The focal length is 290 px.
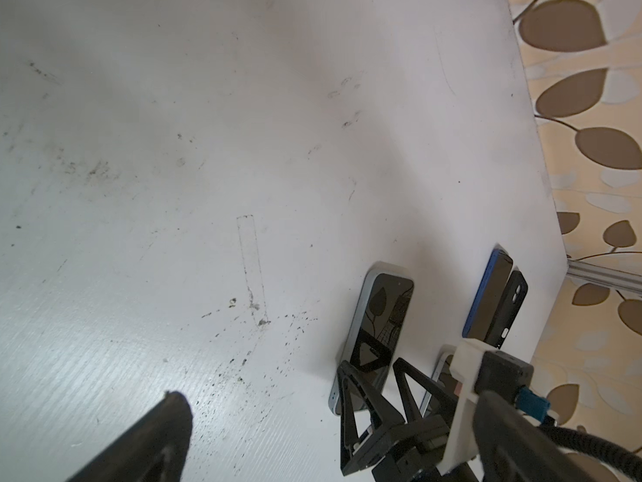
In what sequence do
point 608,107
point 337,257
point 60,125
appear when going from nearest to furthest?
point 60,125, point 337,257, point 608,107

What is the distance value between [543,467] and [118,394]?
22.3 cm

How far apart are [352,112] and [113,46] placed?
6.51 inches

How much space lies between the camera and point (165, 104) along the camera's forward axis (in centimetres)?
17.5

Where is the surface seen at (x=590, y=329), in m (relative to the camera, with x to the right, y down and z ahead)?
(0.699, 0.215, 0.715)

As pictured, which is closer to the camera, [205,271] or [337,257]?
[205,271]

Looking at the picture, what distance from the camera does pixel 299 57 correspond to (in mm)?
215

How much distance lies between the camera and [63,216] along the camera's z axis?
0.159m

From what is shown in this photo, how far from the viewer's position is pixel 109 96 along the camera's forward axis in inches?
6.30

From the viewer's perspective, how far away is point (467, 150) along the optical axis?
14.30 inches

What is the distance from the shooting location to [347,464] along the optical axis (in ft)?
0.820

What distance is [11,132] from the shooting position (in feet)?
0.470

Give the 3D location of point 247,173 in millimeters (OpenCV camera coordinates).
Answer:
(-52, -45, 209)

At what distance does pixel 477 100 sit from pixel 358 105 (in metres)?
0.199

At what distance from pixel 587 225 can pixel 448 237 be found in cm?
51.2

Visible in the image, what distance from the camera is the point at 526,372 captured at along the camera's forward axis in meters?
0.225

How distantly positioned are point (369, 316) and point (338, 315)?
0.038 metres

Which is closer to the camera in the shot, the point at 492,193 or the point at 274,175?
the point at 274,175

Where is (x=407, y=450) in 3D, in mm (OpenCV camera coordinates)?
(71, 161, 233)

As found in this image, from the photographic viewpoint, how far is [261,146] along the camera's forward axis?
212 mm

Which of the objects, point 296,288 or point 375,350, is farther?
point 375,350

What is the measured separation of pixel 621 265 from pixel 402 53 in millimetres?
811

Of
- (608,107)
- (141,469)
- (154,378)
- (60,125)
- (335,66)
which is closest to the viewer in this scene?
(141,469)
